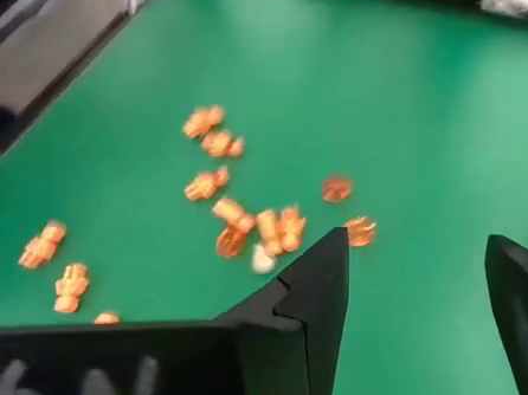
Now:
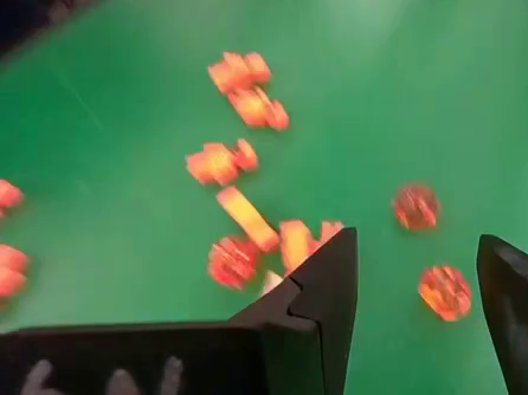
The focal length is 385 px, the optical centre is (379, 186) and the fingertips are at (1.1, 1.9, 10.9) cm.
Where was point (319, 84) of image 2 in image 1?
[261, 117]
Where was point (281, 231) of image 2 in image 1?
[256, 219]
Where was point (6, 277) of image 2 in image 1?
[79, 283]
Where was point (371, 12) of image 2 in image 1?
[286, 60]
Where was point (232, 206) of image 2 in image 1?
[222, 211]
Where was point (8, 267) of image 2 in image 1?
[79, 277]
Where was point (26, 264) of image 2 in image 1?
[86, 272]
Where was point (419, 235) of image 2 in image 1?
[341, 203]
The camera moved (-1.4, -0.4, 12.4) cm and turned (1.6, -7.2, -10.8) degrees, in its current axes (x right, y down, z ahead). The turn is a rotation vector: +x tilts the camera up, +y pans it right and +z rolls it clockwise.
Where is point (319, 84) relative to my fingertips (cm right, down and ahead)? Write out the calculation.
Match in image 1: (261, 117)
Lens distortion: small
With the camera's turn undone = (261, 117) rotated by (-1.6, 7.2, 10.8) degrees = (326, 114)
Shift in y = 114 - 84 = 30 px
Pixels from centre = 114 - 186 = -72 px
Depth = (focal length * move down - pixels from centre * move ahead) / shift = (385 * (-0.4) - (-72) * 12.4) / 30 = (-154 - (-892.8)) / 30 = 738.8 / 30 = 24.6 cm
Right of the camera = (x - centre x) * depth / focal length = (319 - 379) * 24.6 / 385 = -3.8 cm
Down from the camera = (y - centre y) * depth / focal length = (84 - 186) * 24.6 / 385 = -6.5 cm
Offset = (right, down, depth) - fingertips = (-3.8, -6.5, 24.6) - (1.1, 1.9, 10.9) = (-4.9, -8.4, 13.7) cm
Between the fingers? no
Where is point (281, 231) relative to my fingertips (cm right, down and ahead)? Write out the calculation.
Match in image 1: (256, 219)
Lens distortion: small
With the camera's turn undone = (256, 219) rotated by (-1.6, 7.2, 10.8) degrees = (302, 210)
Shift in x = 302 - 281 = 21 px
Pixels from centre = 302 - 379 = -77 px
Depth = (focal length * move right - pixels from centre * move ahead) / shift = (385 * (-1.4) - (-77) * 12.4) / 21 = (-539 - (-954.8)) / 21 = 415.8 / 21 = 19.8 cm
Right of the camera = (x - centre x) * depth / focal length = (281 - 379) * 19.8 / 385 = -5.0 cm
Down from the camera = (y - centre y) * depth / focal length = (231 - 186) * 19.8 / 385 = 2.3 cm
Offset = (right, down, depth) - fingertips = (-5.0, 2.3, 19.8) - (1.1, 1.9, 10.9) = (-6.1, 0.4, 8.9) cm
Between the fingers? no
